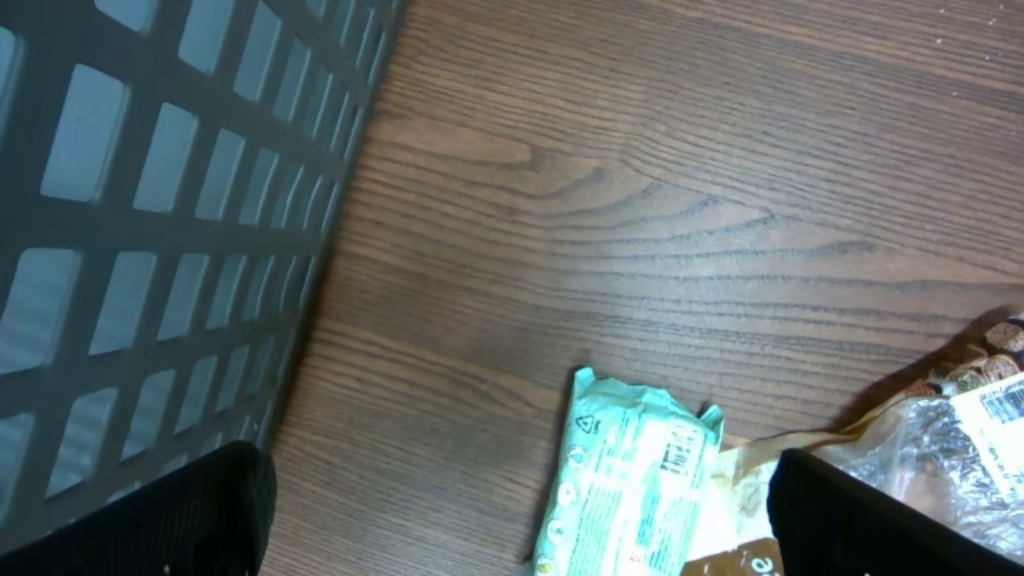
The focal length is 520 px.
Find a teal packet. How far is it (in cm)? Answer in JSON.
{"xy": [637, 445], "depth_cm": 25.7}
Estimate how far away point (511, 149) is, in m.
0.282
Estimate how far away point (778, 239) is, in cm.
27.3
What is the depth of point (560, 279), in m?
0.281
